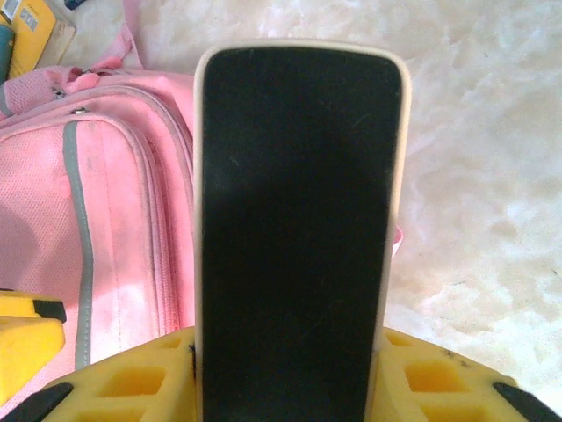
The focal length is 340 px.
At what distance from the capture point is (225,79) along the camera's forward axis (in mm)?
69

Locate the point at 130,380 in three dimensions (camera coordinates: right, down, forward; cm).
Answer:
(-3.2, 3.5, 7.1)

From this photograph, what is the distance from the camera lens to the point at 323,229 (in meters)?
0.07

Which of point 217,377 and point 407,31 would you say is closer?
point 217,377

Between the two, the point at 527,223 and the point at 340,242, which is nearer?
the point at 340,242

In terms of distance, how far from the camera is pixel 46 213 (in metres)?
0.24

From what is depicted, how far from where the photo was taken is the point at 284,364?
77 millimetres

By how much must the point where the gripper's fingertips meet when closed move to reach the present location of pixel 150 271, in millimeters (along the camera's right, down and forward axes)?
(-81, 1, 114)

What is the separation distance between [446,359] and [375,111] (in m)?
0.05

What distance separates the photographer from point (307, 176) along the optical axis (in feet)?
0.23

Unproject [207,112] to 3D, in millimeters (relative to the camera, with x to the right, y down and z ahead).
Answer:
(-15, -20, 69)

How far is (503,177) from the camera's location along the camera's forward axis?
20.9 centimetres

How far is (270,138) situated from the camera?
70 millimetres

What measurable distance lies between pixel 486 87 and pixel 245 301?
0.22 m

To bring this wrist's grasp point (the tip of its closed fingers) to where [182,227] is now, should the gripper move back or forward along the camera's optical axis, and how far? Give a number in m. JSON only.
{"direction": "forward", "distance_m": 0.121}

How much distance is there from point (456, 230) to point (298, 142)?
18.4 centimetres

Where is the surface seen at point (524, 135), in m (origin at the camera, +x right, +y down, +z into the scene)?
(0.146, -0.045, 0.205)

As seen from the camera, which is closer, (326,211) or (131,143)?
(326,211)

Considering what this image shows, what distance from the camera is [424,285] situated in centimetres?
22.4

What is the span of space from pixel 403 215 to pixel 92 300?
0.21 metres

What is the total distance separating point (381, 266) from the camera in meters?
0.07

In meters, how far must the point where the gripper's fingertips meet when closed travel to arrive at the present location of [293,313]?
0.02

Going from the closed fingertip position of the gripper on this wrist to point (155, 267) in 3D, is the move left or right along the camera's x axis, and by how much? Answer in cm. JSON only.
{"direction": "left", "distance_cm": 7.8}

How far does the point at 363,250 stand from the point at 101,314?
20.1cm

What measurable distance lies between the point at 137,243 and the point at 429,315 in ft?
0.63
